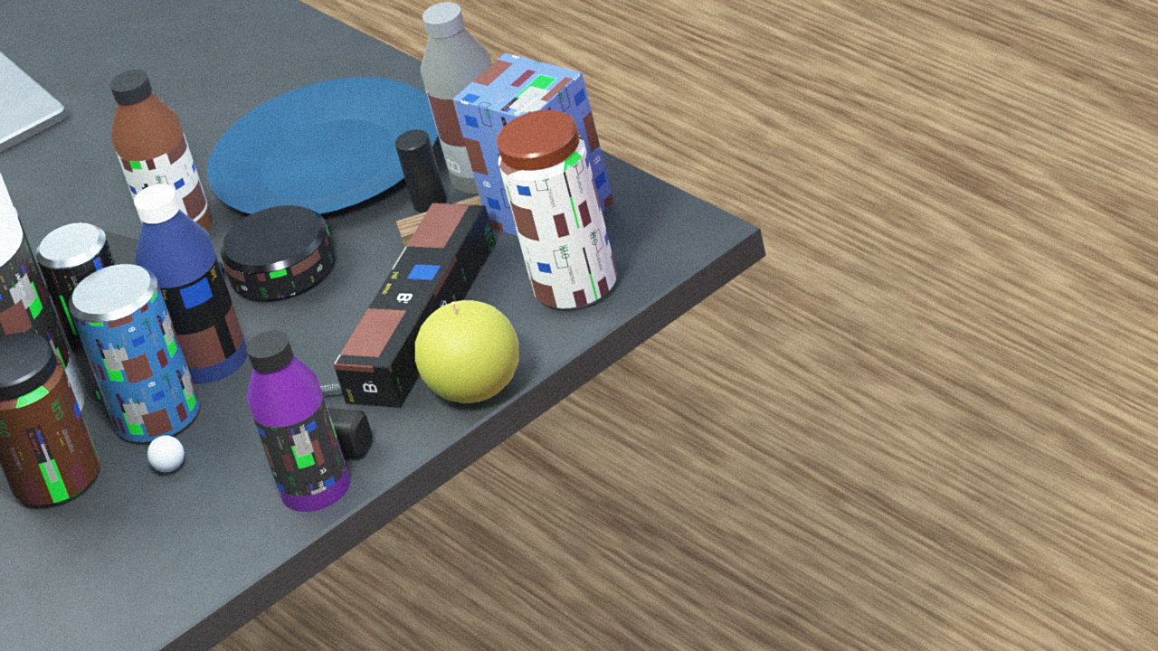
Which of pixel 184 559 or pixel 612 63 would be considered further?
pixel 612 63

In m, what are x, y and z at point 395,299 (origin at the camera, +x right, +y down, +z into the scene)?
(-0.136, -0.019, 2.455)

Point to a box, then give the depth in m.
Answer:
(411, 301), 2.449 m

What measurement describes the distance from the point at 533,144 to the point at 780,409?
3.419ft

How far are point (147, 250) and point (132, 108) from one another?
19.2 centimetres

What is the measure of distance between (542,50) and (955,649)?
121.7 cm

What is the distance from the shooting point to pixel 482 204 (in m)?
2.557

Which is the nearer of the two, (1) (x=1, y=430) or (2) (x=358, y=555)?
(1) (x=1, y=430)

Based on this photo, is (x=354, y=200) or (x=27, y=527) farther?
(x=354, y=200)

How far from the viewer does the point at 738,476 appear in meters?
3.310

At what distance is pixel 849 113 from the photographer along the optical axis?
12.381 ft

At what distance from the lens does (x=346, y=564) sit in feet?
10.913

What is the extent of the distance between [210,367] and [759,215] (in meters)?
1.276

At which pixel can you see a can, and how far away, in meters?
(278, 253), 2.540 meters

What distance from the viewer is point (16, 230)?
2.399 metres

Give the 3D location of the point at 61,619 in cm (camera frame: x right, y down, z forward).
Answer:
(-36.0, 20.5, 230.3)

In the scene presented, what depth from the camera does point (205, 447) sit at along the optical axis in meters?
2.425

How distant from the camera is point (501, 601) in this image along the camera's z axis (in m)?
3.234

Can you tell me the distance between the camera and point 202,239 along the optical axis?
7.990 feet
